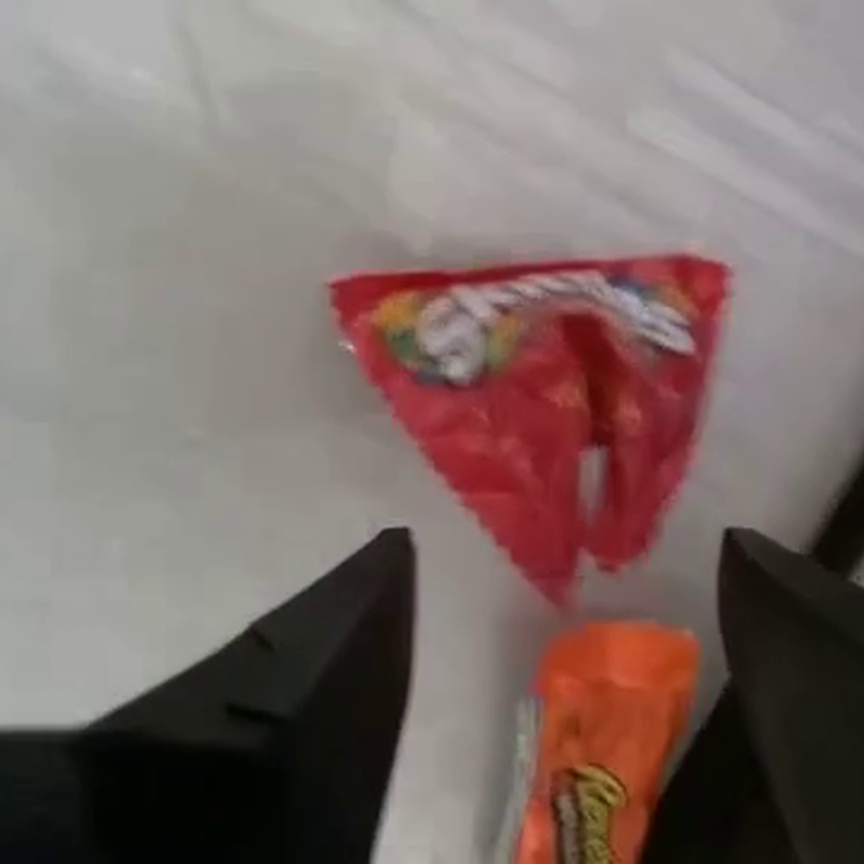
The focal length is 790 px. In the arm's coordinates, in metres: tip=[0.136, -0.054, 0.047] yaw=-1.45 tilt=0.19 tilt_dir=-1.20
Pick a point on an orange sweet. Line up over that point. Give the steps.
Orange sweet: pixel (601, 769)
Spot straight below the gripper: (529, 472)
Offset right in the picture ≈ 0.019 m
Offset up in the picture ≈ -0.076 m
Picture right, in the arm's axes = (cos(yaw), sin(yaw)) = (cos(-1.45), sin(-1.45)) = (0.121, -0.993)
Picture up, in the arm's axes = (-sin(yaw), cos(yaw)) = (0.993, 0.121)
Move = offset right * picture right + offset up * picture up = 0.019 * (0.121, -0.993) + (-0.076) * (0.993, 0.121) = (-0.073, -0.028) m
Target = tip + move = (0.136, -0.054) + (-0.073, -0.028) = (0.063, -0.082) m
Length of the move = sqrt((-0.073)^2 + (-0.028)^2) = 0.078 m
Lined up already (within 0.02 m)? 0.078 >= 0.02, so no
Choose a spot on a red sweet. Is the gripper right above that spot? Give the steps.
Red sweet: pixel (548, 397)
Spot straight below the gripper: (529, 472)
Offset right in the picture ≈ 0.004 m
Offset up in the picture ≈ 0.014 m
Picture right, in the arm's axes = (cos(yaw), sin(yaw)) = (cos(-1.45), sin(-1.45)) = (0.121, -0.993)
Picture up, in the arm's axes = (-sin(yaw), cos(yaw)) = (0.993, 0.121)
Move = offset right * picture right + offset up * picture up = 0.004 * (0.121, -0.993) + 0.014 * (0.993, 0.121) = (0.014, -0.002) m
Target = tip + move = (0.136, -0.054) + (0.014, -0.002) = (0.150, -0.056) m
Length of the move = sqrt(0.014^2 + (-0.002)^2) = 0.014 m
Lined up (within 0.02 m)? 0.014 < 0.02, so yes
